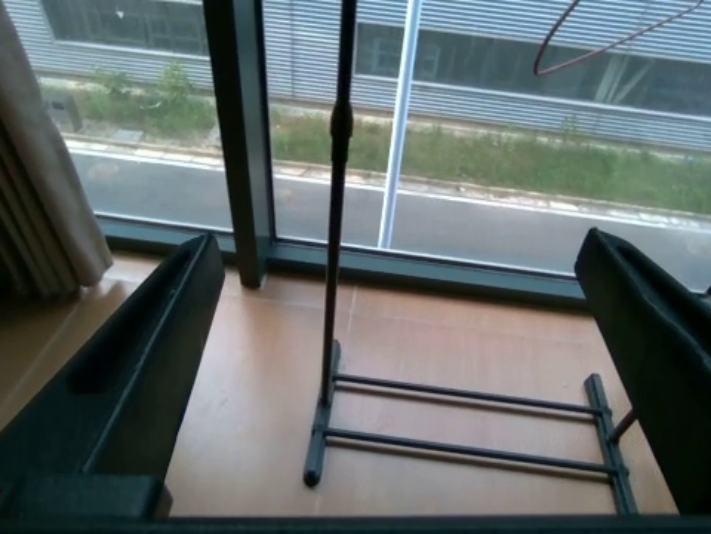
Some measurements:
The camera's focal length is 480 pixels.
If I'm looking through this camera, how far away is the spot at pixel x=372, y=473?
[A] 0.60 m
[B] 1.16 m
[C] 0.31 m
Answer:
B
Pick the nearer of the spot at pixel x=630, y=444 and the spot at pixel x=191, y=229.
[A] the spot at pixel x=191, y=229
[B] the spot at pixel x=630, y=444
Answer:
B
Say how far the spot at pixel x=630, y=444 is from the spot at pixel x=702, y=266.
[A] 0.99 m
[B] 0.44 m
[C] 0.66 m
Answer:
C
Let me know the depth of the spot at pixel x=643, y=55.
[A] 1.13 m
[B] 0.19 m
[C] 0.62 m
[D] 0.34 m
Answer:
A
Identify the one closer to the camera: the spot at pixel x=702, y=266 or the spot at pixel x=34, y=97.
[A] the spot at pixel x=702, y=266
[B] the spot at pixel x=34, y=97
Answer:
B
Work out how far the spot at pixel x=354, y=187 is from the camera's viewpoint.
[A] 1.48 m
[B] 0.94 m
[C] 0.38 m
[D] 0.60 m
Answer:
A
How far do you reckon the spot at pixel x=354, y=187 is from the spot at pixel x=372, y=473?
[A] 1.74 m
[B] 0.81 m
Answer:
B
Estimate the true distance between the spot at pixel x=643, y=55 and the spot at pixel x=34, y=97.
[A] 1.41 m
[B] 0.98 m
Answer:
A
